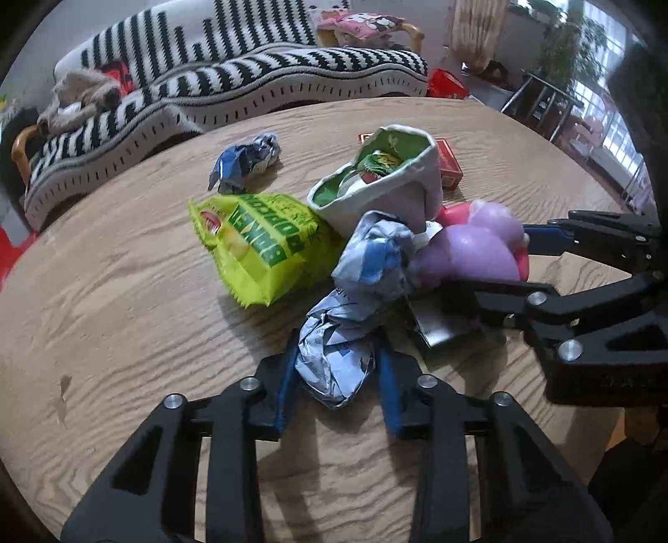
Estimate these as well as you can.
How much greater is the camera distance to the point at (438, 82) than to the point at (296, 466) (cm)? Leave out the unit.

155.1

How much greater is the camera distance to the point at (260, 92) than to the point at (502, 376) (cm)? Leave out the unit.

49.0

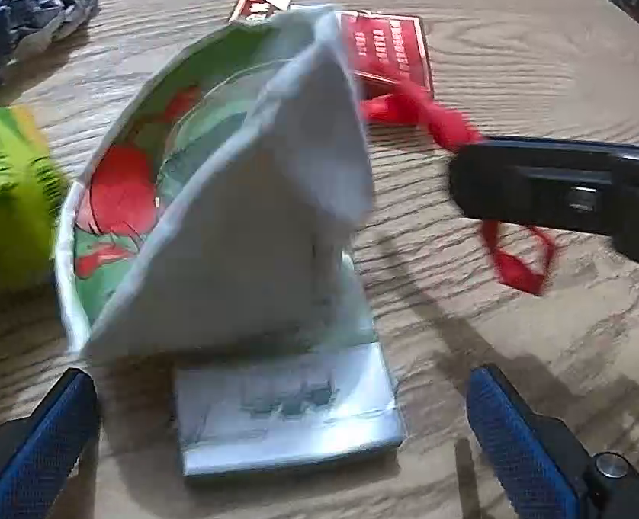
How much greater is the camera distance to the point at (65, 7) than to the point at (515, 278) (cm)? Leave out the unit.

6.1

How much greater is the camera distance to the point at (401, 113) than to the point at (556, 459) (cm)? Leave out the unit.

4.9

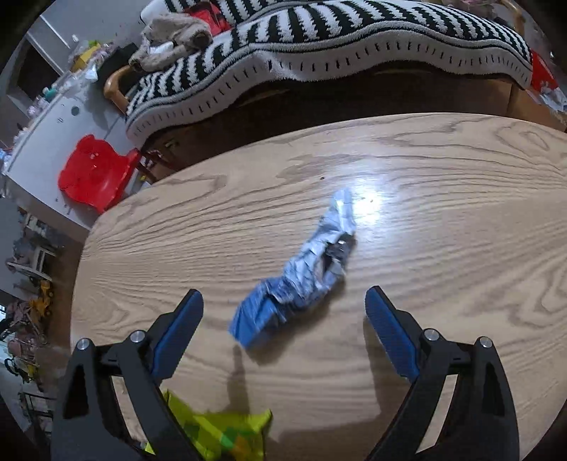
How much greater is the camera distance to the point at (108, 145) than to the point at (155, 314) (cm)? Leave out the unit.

54.8

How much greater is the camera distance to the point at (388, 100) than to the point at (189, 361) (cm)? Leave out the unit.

35.3

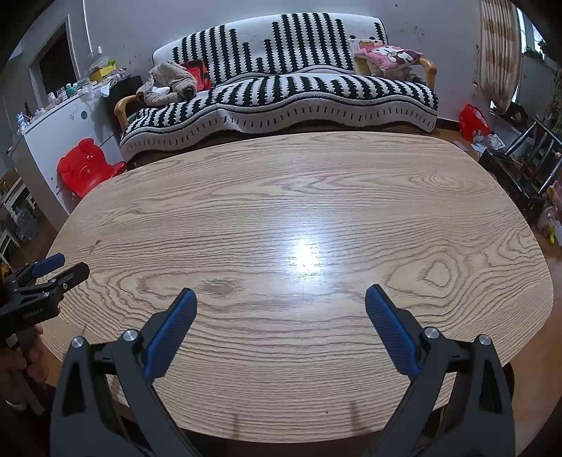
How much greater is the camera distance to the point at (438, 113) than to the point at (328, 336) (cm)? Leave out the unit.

117.4

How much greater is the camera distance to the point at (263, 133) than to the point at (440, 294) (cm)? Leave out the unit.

66.7

